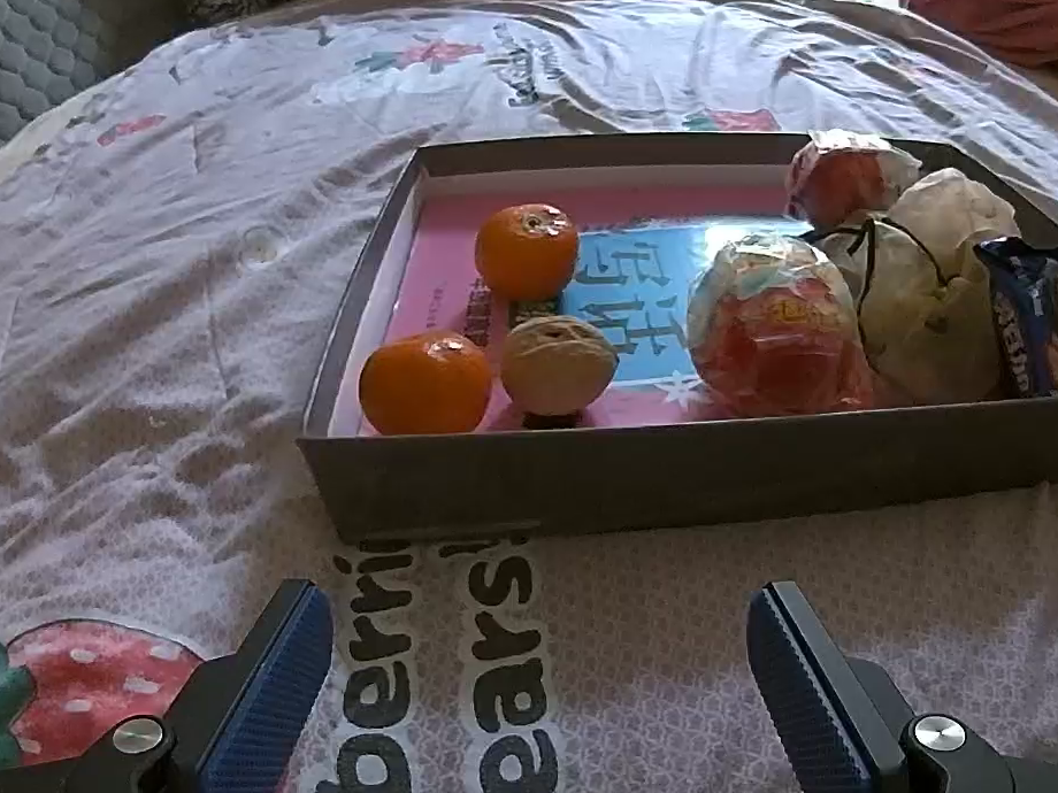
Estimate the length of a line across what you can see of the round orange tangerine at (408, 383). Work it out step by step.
Actual size ≈ 3.9 cm
Edge pixels: (358, 385), (492, 380)
Apparent size = √((492 - 358)² + (385 - 380)²) = 134 px
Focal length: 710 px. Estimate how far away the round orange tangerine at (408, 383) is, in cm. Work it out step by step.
Depth = focal length · actual size / apparent size = 710 · 3.9 / 134 = 20.7 cm
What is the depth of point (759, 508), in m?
0.186
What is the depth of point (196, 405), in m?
0.237
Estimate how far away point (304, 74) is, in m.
0.564
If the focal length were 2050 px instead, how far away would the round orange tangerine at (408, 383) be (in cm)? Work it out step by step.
Depth = focal length · actual size / apparent size = 2050 · 3.9 / 134 = 59.7 cm
